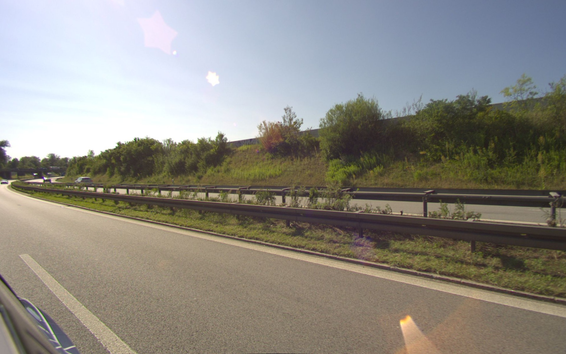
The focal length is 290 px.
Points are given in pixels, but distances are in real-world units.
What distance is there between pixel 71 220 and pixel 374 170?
2079 cm

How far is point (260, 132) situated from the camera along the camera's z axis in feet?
128

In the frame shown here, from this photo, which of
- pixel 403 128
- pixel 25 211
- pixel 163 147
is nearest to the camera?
pixel 25 211

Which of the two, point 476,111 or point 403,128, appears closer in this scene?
point 476,111

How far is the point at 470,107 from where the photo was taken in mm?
21180

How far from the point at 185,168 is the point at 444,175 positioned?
36.9 metres

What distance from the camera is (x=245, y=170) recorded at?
36362mm

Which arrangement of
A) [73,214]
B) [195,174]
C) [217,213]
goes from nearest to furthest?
1. [217,213]
2. [73,214]
3. [195,174]

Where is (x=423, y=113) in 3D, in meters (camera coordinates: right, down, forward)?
(12.16, -5.12, 24.69)

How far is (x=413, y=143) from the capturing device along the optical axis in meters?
24.5

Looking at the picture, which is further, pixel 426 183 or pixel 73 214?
pixel 426 183

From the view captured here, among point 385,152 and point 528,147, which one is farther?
point 385,152

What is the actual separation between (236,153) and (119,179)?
3513cm

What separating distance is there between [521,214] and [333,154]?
2159 cm

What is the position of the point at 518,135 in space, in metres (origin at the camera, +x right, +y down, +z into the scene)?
(15.88, -2.62, 19.46)

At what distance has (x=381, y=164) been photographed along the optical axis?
81.5 feet

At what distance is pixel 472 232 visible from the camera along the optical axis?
4.52 m

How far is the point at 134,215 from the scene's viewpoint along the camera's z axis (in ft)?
39.2

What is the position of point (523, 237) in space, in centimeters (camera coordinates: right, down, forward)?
(348, 84, 419)

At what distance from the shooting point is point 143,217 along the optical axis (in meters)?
11.2

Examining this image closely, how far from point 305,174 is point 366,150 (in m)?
6.17

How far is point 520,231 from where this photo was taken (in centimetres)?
416

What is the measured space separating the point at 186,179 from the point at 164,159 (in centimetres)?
1330
